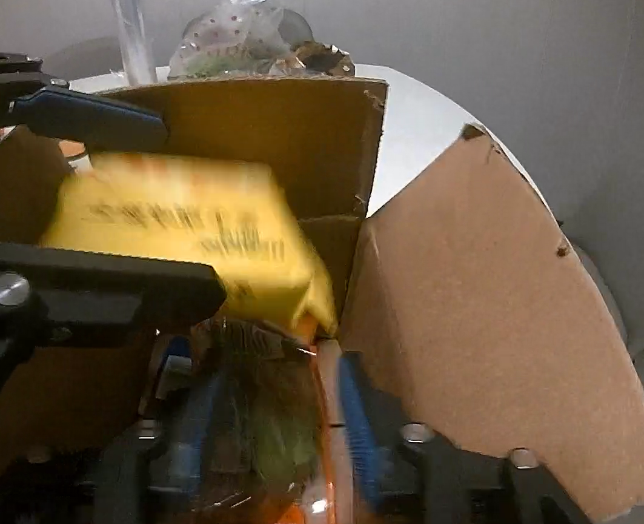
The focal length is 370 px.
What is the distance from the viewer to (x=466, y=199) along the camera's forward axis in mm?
131

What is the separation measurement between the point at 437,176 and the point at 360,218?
4.7 cm

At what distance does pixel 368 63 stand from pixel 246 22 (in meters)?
0.752

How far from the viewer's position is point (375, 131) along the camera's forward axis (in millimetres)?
146

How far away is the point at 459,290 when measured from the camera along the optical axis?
0.390ft

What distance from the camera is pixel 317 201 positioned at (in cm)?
17.2

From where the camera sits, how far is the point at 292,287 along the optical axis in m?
0.092

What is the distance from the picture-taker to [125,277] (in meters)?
0.066

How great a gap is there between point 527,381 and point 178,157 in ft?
0.496

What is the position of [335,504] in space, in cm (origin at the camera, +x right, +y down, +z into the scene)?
(1.1, 13.3, 17.3)

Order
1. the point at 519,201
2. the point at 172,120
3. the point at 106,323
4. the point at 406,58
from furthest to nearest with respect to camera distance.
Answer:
the point at 406,58
the point at 172,120
the point at 519,201
the point at 106,323

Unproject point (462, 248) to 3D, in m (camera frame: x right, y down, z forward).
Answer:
(0.050, -0.005, 0.124)

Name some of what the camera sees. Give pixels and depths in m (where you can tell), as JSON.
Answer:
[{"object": "cardboard box", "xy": [489, 325], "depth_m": 0.105}, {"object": "smeared green snack", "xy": [272, 423]}, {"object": "yellow cracker packet", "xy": [186, 236], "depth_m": 0.093}]

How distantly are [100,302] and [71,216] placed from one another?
4.6 centimetres

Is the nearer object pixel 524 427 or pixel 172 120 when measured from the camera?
pixel 524 427

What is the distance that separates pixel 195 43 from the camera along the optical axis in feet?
1.553

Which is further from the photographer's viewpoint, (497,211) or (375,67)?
(375,67)

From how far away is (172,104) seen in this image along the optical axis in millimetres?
128
